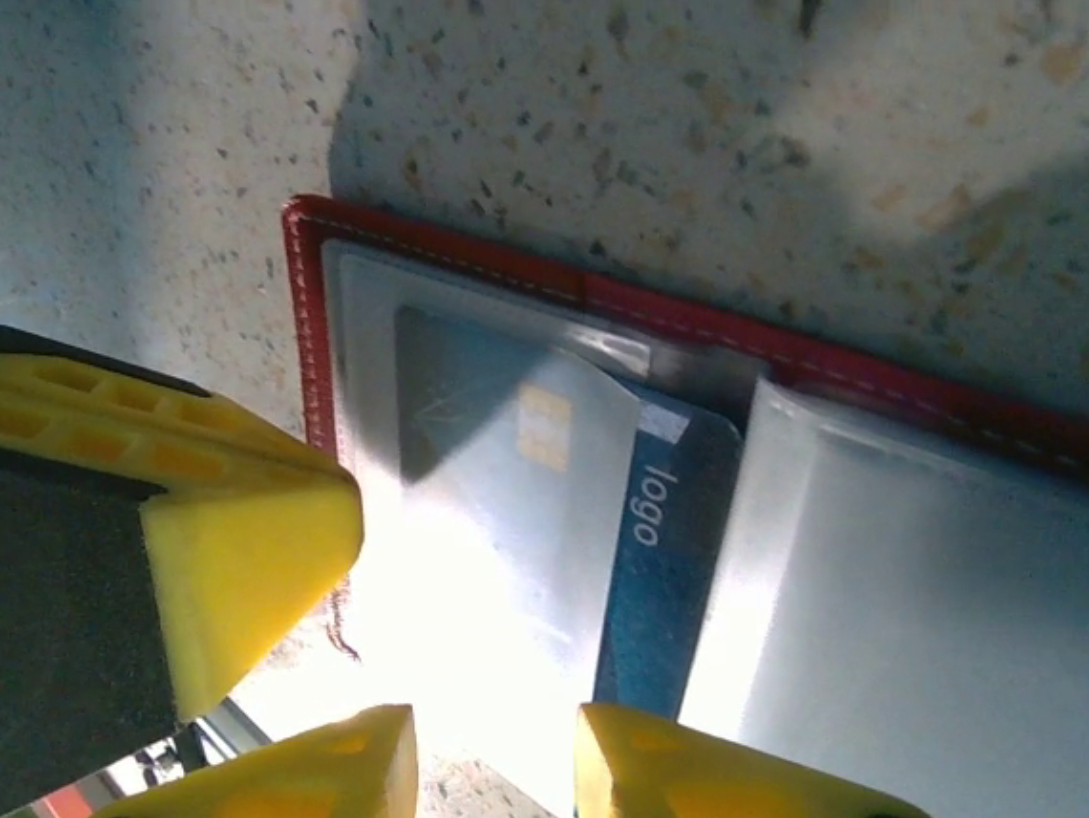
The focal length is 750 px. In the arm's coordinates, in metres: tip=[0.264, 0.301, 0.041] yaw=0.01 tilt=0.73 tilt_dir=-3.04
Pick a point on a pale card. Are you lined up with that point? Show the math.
Pale card: at (482, 532)
Going straight down, the gripper lands at: (604, 639)
Offset right in the image ≈ -0.024 m
Offset up in the image ≈ 0.007 m
Image right, in the arm's axes = (cos(yaw), sin(yaw)) = (cos(0.01), sin(0.01)) = (1.000, 0.010)
Image up, in the arm's axes = (-sin(yaw), cos(yaw)) = (-0.010, 1.000)
Move = offset right * image right + offset up * image up = -0.024 * (1.000, 0.010) + 0.007 * (-0.010, 1.000) = (-0.024, 0.007) m
New position = tip + move = (0.264, 0.301) + (-0.024, 0.007) = (0.240, 0.308) m
Distance to move = sqrt((-0.024)^2 + 0.007^2) = 0.025 m
Lined up (within 0.02 m)? 0.025 >= 0.02, so no
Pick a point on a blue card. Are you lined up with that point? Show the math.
Blue card: at (658, 570)
Going straight down, the gripper lands at: (604, 639)
Offset right in the image ≈ 0.007 m
Offset up in the image ≈ 0.016 m
Image right, in the arm's axes = (cos(yaw), sin(yaw)) = (cos(0.01), sin(0.01)) = (1.000, 0.010)
Image up, in the arm's axes = (-sin(yaw), cos(yaw)) = (-0.010, 1.000)
Move = offset right * image right + offset up * image up = 0.007 * (1.000, 0.010) + 0.016 * (-0.010, 1.000) = (0.007, 0.016) m
New position = tip + move = (0.264, 0.301) + (0.007, 0.016) = (0.271, 0.317) m
Distance to move = sqrt(0.007^2 + 0.016^2) = 0.017 m
Lined up (within 0.02 m)? 0.017 < 0.02, so yes
